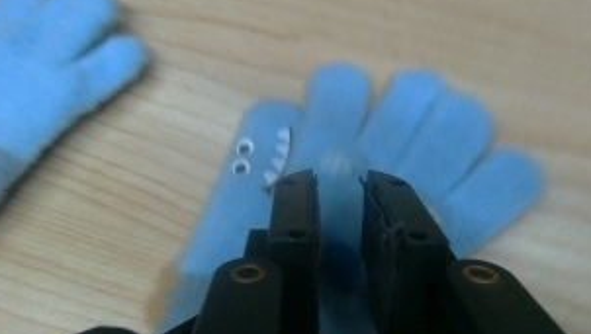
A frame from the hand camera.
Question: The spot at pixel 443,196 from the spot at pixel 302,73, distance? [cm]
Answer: 6.7 cm

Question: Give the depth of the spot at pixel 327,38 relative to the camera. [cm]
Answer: 15.6 cm

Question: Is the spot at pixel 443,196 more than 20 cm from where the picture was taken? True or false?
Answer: False

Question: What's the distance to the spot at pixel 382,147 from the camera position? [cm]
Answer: 12.3 cm

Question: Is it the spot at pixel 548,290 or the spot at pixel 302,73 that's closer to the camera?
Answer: The spot at pixel 548,290

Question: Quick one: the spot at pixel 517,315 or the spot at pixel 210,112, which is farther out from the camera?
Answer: The spot at pixel 210,112

